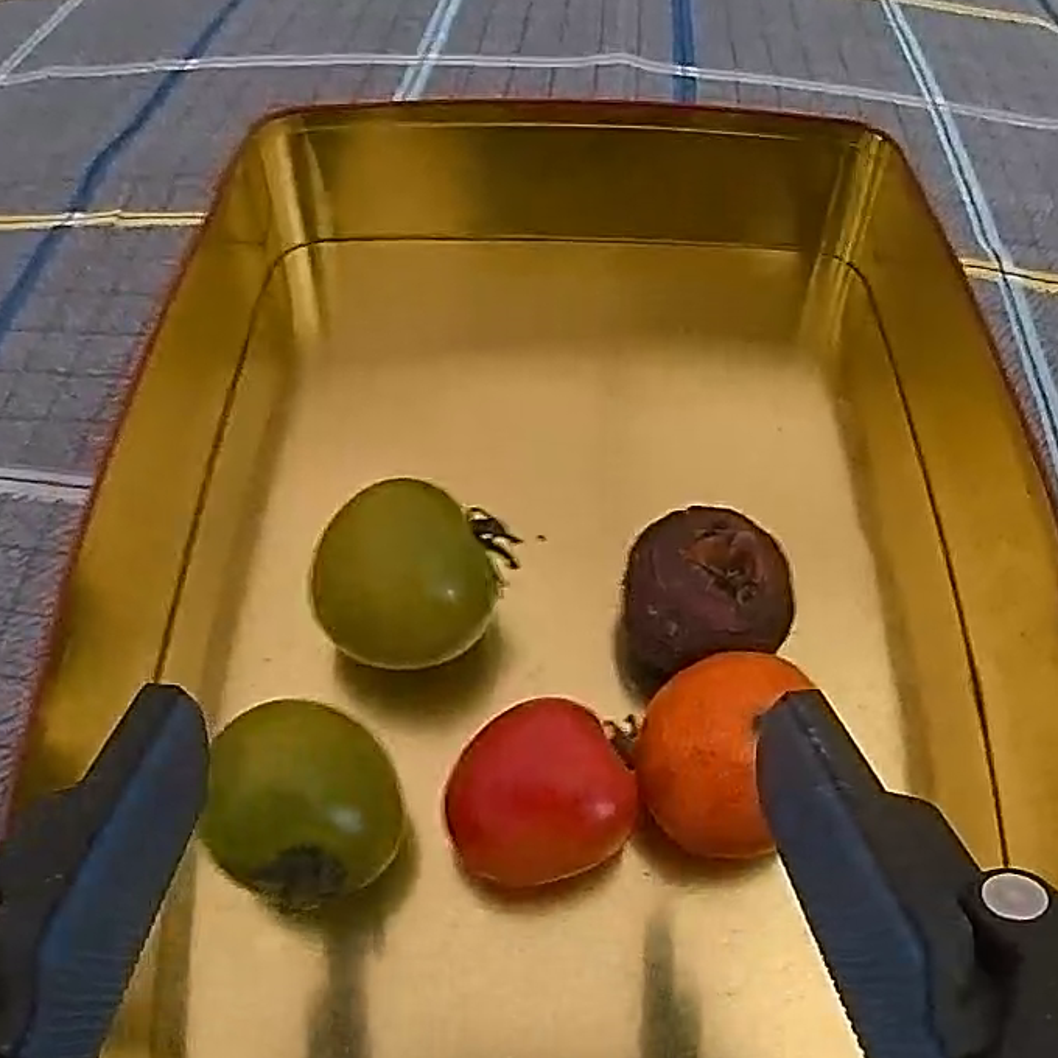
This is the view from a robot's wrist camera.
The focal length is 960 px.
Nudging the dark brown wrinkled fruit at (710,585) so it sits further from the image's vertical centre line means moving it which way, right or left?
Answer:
right
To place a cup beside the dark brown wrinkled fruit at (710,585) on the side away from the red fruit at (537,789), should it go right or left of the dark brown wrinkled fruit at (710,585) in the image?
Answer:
right
